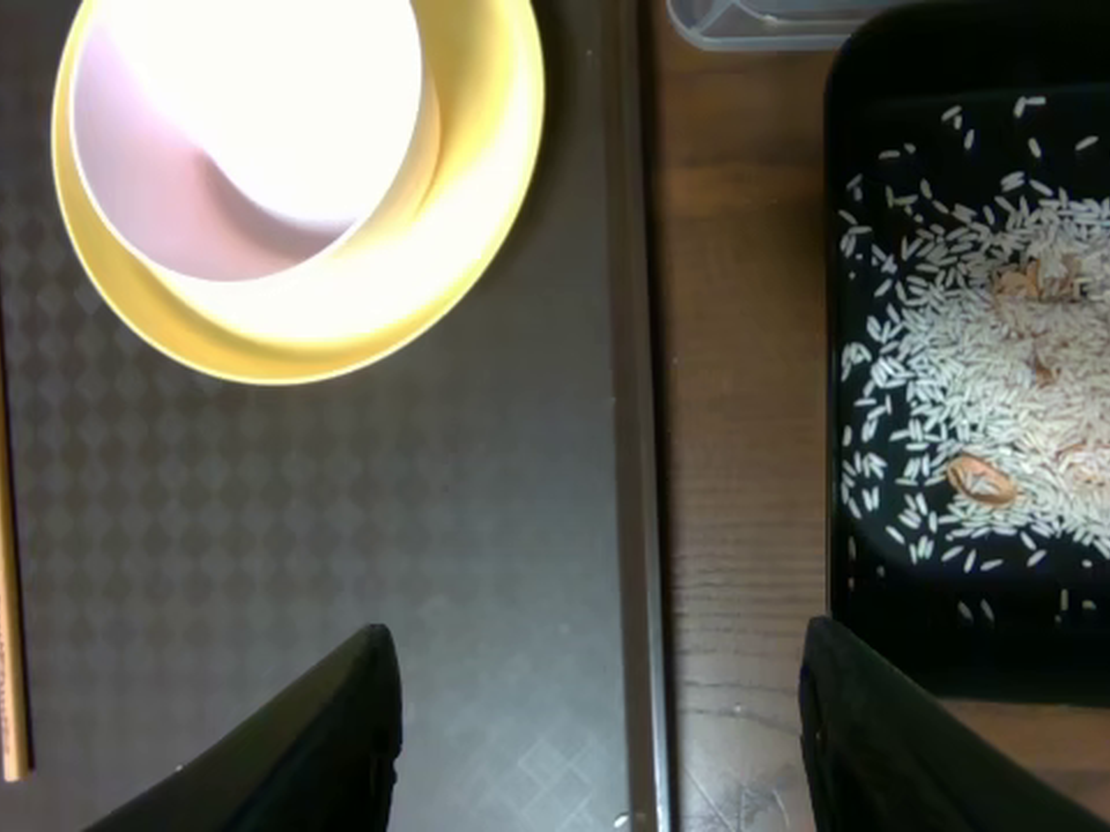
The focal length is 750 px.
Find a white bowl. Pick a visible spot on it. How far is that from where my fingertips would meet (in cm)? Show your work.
Where the fingertips would meet: pixel (583, 688), depth ~ 9.5 cm
White bowl: pixel (255, 107), depth ~ 27.6 cm
Ahead = object depth - fingertip depth = 27.6 - 9.5 = 18.1 cm
Right of the fingertips ~ -12.2 cm
Down from the fingertips ~ -14.8 cm
Straight-line distance = sqrt(ahead**2 + right**2 + down**2) = sqrt(18.1**2 + (-12.2)**2 + (-14.8)**2) = 26.4 cm
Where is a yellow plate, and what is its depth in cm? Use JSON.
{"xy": [378, 296], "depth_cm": 26.7}
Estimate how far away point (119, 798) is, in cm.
28.8
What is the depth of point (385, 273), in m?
0.27
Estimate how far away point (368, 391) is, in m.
0.27
